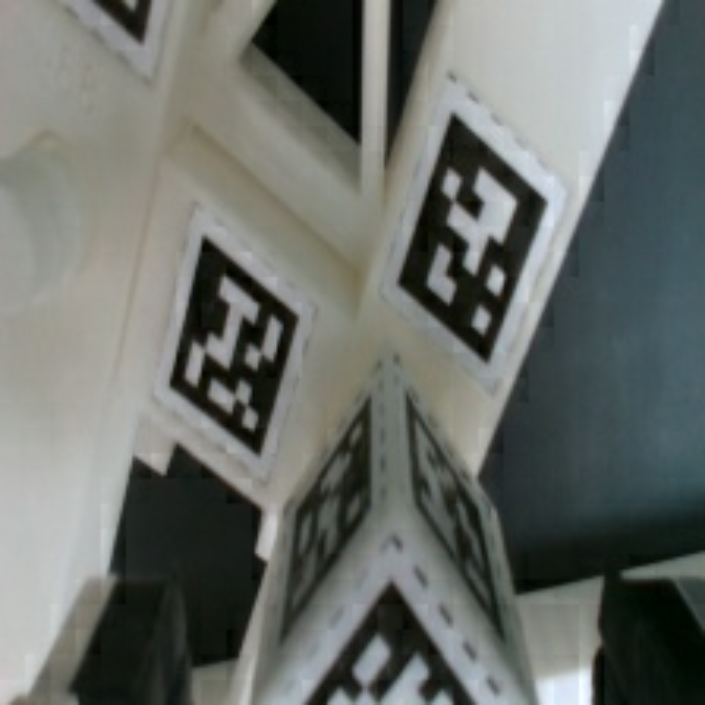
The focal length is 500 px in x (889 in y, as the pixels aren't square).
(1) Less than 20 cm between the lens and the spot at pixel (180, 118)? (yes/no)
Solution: Yes.
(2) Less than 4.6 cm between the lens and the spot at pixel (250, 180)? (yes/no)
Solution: No.
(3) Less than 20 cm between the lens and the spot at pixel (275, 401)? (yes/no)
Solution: Yes.
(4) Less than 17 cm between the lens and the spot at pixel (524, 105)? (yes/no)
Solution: Yes.
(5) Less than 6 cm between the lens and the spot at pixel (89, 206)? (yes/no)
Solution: No.
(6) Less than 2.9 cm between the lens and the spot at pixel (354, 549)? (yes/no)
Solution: No.
